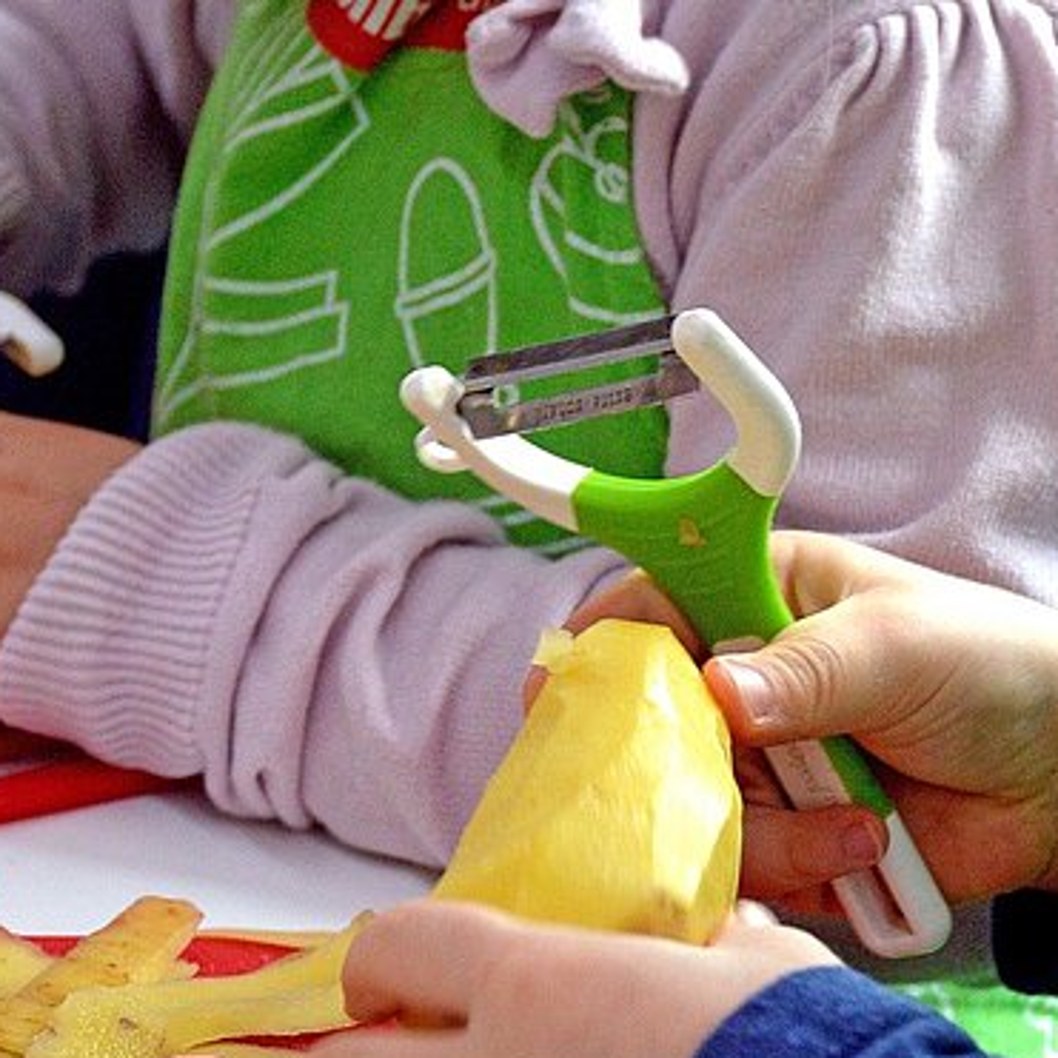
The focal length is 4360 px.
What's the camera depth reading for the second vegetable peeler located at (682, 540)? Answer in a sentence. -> The range from the camera to the second vegetable peeler located at (682, 540) is 92.3 cm.
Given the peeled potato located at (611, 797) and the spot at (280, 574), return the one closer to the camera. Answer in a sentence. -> Checking the peeled potato located at (611, 797) against the spot at (280, 574), the one with less depth is the peeled potato located at (611, 797).
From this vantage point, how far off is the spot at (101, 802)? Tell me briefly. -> The spot at (101, 802) is at a depth of 108.2 cm.
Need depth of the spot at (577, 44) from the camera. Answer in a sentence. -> Along the camera's viewing axis, the spot at (577, 44) is 104.6 cm out.
